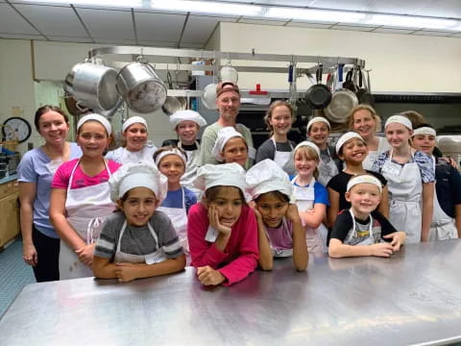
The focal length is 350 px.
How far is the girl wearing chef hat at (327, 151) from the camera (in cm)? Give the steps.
Opposite edges: (311, 118), (328, 182)
Real span ≈ 32.9 cm
Apparent span = √((328 − 311)² + (182 − 118)²) = 66 px
Distance = focal length × real span ÷ apparent span = 350 × 32.9 ÷ 66 = 174.5 cm
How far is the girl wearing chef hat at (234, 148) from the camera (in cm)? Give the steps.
Opposite edges: (230, 126), (230, 162)
Real span ≈ 15.3 cm
Apparent span = 162 − 126 = 36 px
Distance = focal length × real span ÷ apparent span = 350 × 15.3 ÷ 36 = 148.8 cm
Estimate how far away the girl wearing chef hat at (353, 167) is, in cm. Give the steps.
Opposite edges: (353, 131), (329, 227)
Real span ≈ 41.1 cm
Apparent span = √((353 − 329)² + (227 − 131)²) = 99 px
Distance = focal length × real span ÷ apparent span = 350 × 41.1 ÷ 99 = 145.3 cm
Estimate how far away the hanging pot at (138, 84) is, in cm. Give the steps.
Opposite edges: (141, 61), (141, 113)
Real span ≈ 26.7 cm
Apparent span = 113 − 61 = 52 px
Distance = focal length × real span ÷ apparent span = 350 × 26.7 ÷ 52 = 179.7 cm
